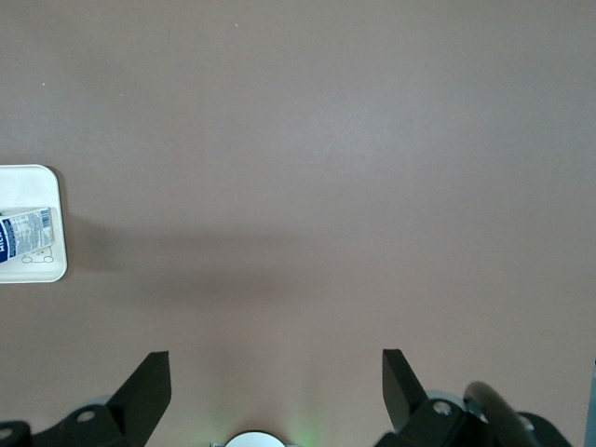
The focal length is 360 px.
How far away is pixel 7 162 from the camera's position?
2.157 feet

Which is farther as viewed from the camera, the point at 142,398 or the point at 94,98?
the point at 94,98

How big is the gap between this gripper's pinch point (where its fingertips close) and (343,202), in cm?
52.4

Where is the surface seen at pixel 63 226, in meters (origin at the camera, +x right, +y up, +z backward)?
(-0.446, -0.003, -0.675)

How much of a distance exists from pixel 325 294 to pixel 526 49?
56.9cm

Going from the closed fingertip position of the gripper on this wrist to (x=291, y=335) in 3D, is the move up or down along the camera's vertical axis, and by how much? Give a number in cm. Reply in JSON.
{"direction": "down", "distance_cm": 15.8}

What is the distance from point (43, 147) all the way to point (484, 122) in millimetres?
806

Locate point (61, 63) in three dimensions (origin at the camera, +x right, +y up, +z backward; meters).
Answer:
(-0.422, 0.286, -0.633)

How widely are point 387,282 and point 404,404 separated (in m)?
0.59

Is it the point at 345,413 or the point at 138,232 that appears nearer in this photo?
the point at 138,232

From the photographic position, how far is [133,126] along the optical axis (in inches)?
25.54

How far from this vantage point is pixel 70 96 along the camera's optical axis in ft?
2.10

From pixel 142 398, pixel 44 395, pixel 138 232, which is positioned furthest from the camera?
pixel 44 395

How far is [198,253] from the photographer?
2.243ft

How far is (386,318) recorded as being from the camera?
2.305ft

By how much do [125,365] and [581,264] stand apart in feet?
3.01

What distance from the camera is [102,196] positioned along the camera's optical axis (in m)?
0.67

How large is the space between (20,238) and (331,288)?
0.54 meters

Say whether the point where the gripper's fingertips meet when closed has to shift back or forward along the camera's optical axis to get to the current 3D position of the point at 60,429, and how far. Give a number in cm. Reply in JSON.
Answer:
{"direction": "back", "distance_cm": 6.4}

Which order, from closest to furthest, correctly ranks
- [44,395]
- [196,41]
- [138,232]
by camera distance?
[196,41]
[138,232]
[44,395]

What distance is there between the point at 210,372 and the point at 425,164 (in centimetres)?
57.9

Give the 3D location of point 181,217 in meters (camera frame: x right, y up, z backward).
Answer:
(-0.222, 0.014, -0.673)

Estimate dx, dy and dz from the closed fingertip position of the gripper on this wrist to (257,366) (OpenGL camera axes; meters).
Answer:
(-0.074, -0.223, -0.554)

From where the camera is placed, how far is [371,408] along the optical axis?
28.80 inches

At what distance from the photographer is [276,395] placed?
0.73 metres

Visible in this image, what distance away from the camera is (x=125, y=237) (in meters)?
0.68

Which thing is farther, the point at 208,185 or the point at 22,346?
the point at 22,346
